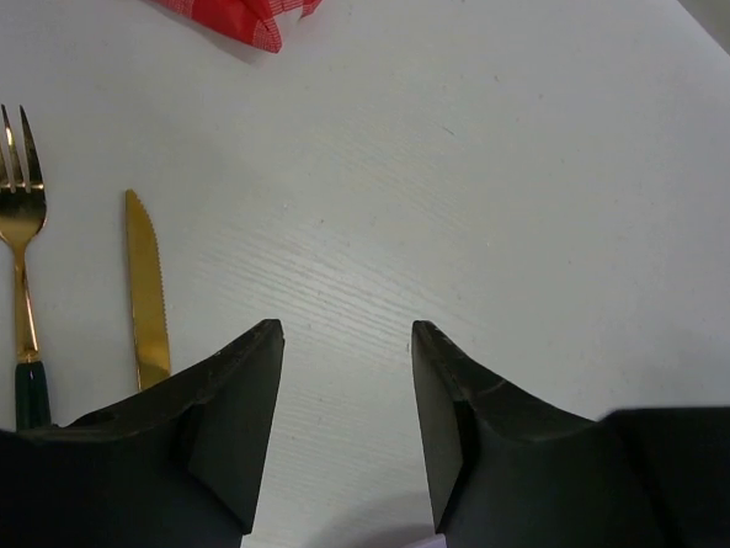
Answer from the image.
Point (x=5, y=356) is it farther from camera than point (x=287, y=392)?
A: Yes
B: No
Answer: B
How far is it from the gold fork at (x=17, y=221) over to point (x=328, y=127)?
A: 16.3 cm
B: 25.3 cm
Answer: A
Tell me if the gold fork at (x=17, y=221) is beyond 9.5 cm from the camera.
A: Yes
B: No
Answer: A
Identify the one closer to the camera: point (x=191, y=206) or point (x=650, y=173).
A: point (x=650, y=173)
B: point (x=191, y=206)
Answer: B
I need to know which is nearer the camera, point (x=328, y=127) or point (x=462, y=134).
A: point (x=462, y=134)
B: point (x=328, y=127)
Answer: B
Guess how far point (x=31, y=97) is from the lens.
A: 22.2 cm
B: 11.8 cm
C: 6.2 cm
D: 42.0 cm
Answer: A
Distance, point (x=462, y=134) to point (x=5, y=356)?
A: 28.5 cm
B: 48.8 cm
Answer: A
